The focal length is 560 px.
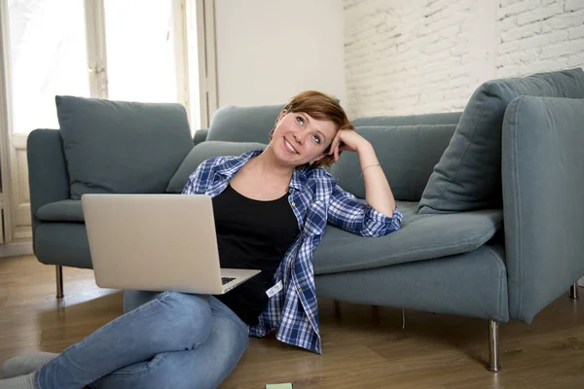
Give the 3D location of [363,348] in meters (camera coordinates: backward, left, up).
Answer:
(-1.88, -0.24, -0.52)

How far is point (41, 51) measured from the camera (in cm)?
415

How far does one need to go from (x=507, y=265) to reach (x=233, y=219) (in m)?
0.81

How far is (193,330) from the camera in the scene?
133 cm

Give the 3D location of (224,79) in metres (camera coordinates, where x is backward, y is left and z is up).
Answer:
(-4.70, 0.57, 0.97)

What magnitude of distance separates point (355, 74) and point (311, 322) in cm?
349

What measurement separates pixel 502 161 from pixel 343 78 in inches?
141

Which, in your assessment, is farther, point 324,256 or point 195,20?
point 195,20

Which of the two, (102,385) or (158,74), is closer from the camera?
(102,385)

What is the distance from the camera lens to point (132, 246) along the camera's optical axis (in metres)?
1.32

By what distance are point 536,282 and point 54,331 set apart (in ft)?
5.67

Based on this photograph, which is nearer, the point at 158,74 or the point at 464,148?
the point at 464,148

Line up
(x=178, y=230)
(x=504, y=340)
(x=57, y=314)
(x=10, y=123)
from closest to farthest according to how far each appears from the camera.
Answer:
(x=178, y=230)
(x=504, y=340)
(x=57, y=314)
(x=10, y=123)

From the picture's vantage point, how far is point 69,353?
127 cm

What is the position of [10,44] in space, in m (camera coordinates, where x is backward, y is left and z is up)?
(-4.06, 2.05, 1.09)

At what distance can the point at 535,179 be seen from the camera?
61.3 inches

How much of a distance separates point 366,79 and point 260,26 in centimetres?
101

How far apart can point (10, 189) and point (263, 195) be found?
2.96m

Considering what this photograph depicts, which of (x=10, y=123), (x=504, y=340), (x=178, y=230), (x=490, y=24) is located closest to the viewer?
(x=178, y=230)

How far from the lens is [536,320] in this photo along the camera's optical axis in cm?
215

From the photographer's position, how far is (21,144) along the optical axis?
4.10 meters

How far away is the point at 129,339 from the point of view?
4.17 ft

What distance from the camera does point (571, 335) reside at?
1.97 m
